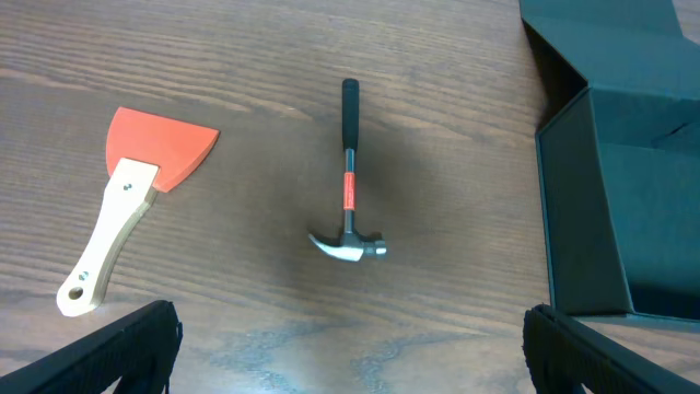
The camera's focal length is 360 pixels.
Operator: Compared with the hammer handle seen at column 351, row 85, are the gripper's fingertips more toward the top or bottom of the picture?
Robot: Bottom
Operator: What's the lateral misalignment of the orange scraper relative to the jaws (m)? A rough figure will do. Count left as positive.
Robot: +0.17
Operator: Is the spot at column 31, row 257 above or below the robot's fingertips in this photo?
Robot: Above
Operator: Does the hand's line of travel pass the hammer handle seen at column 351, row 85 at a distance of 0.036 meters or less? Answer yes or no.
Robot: Yes
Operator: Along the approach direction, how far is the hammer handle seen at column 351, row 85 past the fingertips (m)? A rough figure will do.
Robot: 0.30
